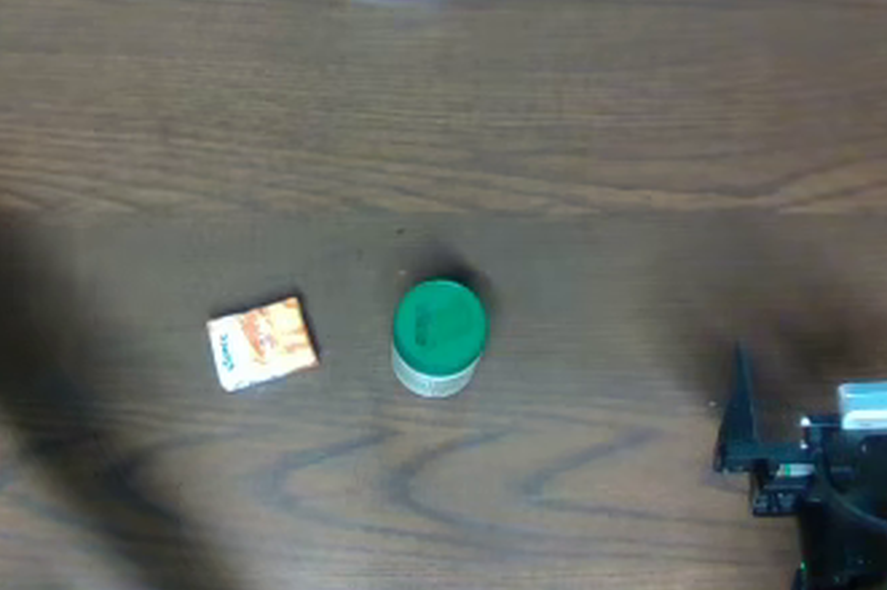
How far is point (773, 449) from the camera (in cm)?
70.4
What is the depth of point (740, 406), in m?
0.727
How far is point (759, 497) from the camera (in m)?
0.718
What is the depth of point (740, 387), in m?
0.737
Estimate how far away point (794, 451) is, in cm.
70.1
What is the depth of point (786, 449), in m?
0.703
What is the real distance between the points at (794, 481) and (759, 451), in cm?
2.5
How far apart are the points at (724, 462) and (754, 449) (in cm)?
2.4
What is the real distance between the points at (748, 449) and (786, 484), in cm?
2.8
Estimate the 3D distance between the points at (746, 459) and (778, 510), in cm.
5.0
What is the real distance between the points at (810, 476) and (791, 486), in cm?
1.2
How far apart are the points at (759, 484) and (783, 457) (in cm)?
2.1
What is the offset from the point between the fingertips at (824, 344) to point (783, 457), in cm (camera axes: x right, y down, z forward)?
-4.5, 6.2, -5.7
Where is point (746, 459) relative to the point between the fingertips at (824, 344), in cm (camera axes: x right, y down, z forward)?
-6.1, 6.6, -3.9
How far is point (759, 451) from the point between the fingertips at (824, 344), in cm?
9.8
